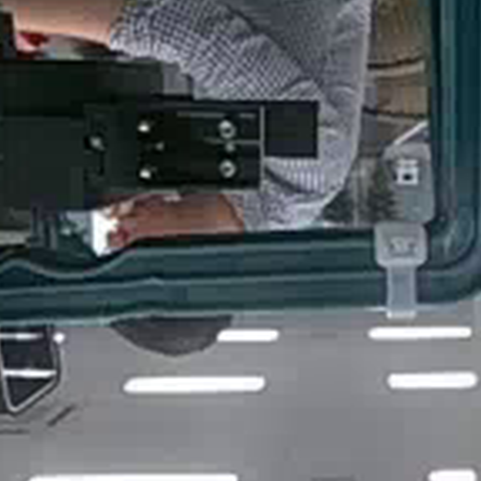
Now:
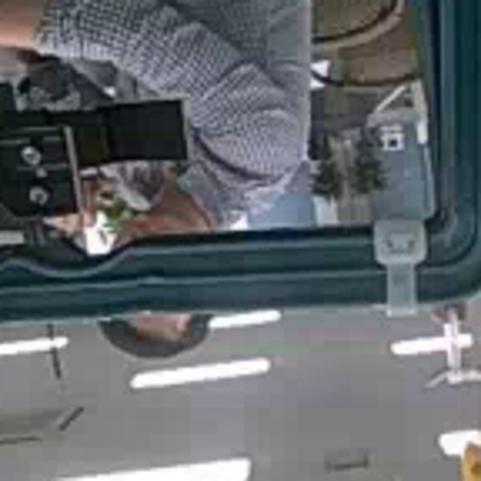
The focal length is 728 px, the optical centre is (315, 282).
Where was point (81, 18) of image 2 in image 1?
[156, 18]
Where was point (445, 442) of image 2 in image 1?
[436, 479]
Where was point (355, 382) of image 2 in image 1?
[351, 410]
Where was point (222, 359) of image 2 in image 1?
[216, 372]
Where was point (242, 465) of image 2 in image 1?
out of view
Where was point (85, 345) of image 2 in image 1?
[86, 342]
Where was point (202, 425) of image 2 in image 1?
[193, 437]
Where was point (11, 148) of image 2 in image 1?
[209, 125]
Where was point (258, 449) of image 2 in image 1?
[245, 466]
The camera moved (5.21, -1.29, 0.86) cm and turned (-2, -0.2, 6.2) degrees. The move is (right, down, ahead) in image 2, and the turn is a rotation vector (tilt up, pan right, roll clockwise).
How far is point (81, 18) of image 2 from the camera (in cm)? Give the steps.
In image 1: (156, 18)
Lens distortion: small
With the camera's turn undone = (156, 18) rotated by (2, 0.2, -6.2) degrees = (127, 8)
Parallax in x = 127 - 81 = 46 px
Pixels from centre = 127 - 315 = -188 px
Depth = (focal length * move right - pixels from centre * move ahead) / parallax = (728 * 5.21 - (-188) * 0.86) / 46 = (3792.88 - (-161.68)) / 46 = 3954.56 / 46 = 86.0 cm
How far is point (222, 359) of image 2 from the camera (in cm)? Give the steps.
In image 1: (216, 372)
Lens distortion: small
With the camera's turn undone = (216, 372) rotated by (2, 0.2, -6.2) degrees = (228, 356)
Parallax in x = 228 - 222 = 6 px, too small to triangulate
Depth ~ 368.5 cm
